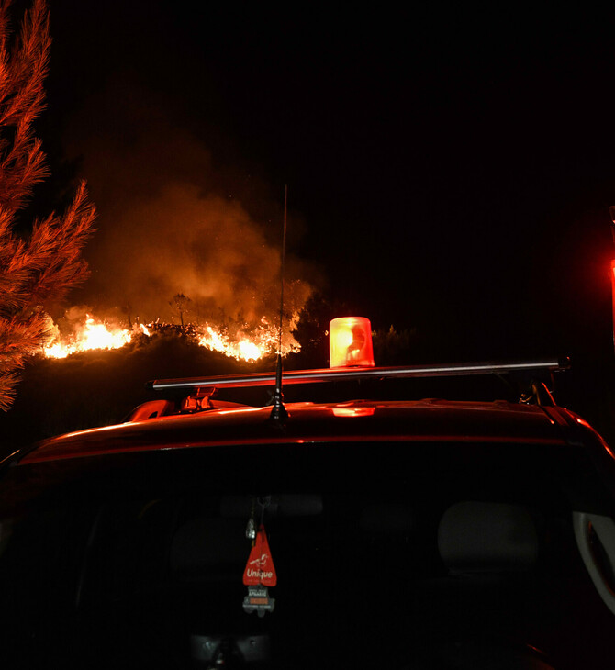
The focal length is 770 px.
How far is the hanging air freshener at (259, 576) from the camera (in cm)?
183.0
